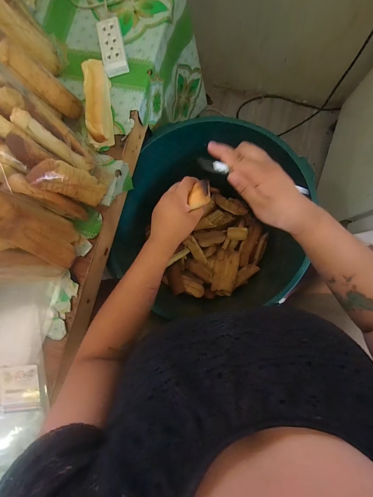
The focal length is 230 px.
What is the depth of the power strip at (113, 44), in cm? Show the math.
Endpoints: (106, 19), (118, 76)
True size ≈ 11.1 cm
Apparent size = √((118 - 106)² + (76 - 19)²) = 58 px
Depth = focal length × true size / apparent size = 230 × 11.1 / 58 = 44.0 cm
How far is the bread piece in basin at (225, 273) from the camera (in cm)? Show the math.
Endpoints: (233, 251), (226, 295)
True size ≈ 13.9 cm
Apparent size = √((233 - 226)² + (295 - 251)²) = 45 px
Depth = focal length × true size / apparent size = 230 × 13.9 / 45 = 71.0 cm
